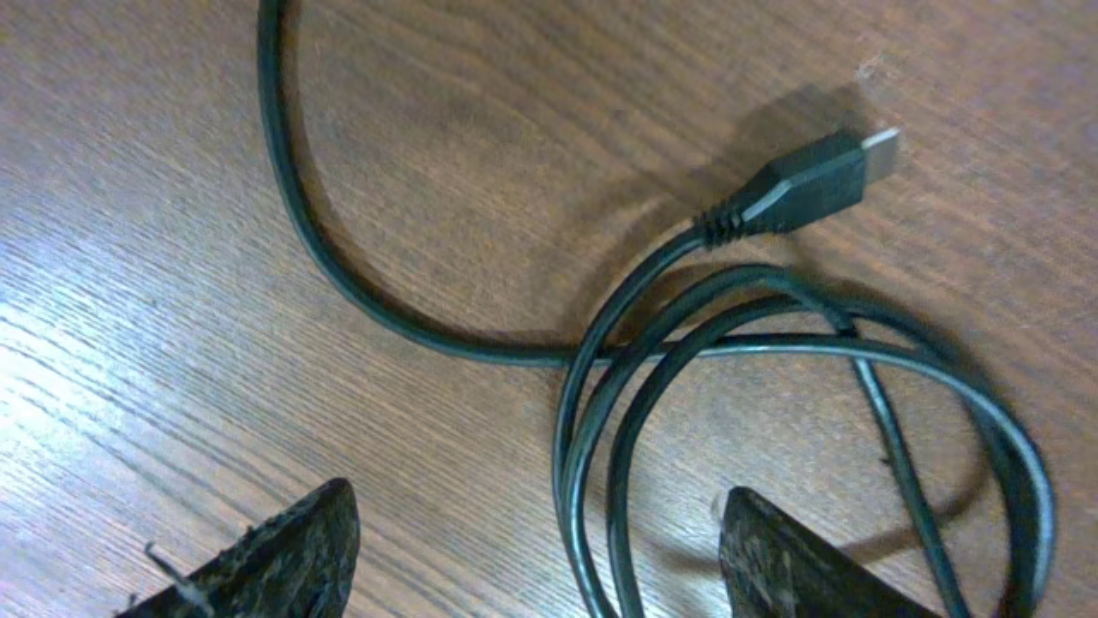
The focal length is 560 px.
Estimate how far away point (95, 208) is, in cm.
17.3
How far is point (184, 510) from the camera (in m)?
0.18
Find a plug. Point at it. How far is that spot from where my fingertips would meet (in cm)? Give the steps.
Where the fingertips would meet: pixel (542, 512), depth ≈ 9.5 cm
Plug: pixel (810, 182), depth ≈ 13.9 cm
Ahead = object depth − fingertip depth = 13.9 − 9.5 = 4.4 cm
Right of the fingertips ≈ 6.7 cm
Down from the fingertips ≈ -6.6 cm
Total distance = √(ahead² + right² + down²) = √(4.4² + 6.7² + (-6.6)²) = 10.4 cm
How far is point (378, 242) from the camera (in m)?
0.17
